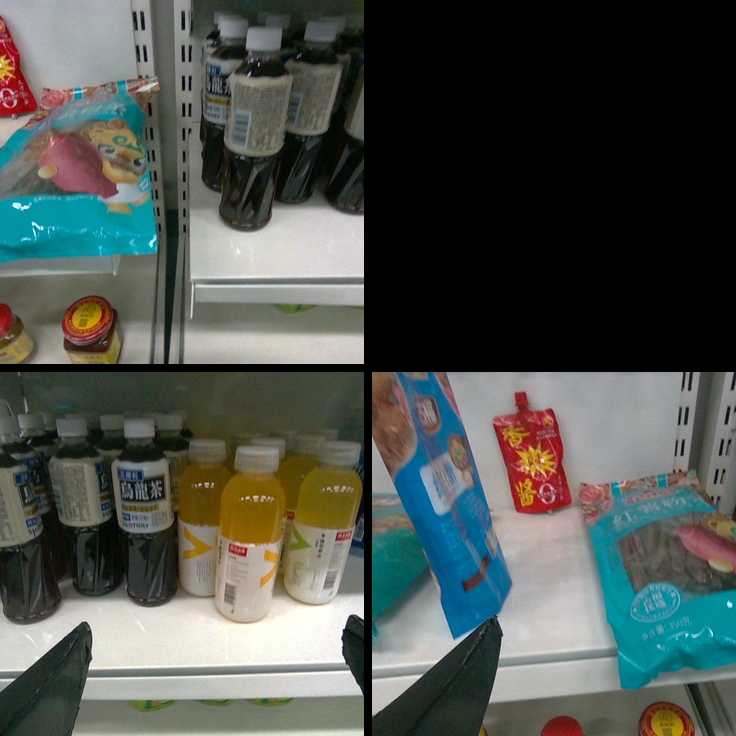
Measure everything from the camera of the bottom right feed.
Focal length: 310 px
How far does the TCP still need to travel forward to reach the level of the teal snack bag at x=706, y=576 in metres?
Roughly 0.141 meters.

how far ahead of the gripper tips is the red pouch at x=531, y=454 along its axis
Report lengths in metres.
Roughly 0.420 meters.

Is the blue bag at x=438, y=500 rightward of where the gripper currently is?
No.

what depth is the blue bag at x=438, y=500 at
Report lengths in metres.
Roughly 0.211 meters.

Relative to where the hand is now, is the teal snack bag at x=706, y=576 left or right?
Right.

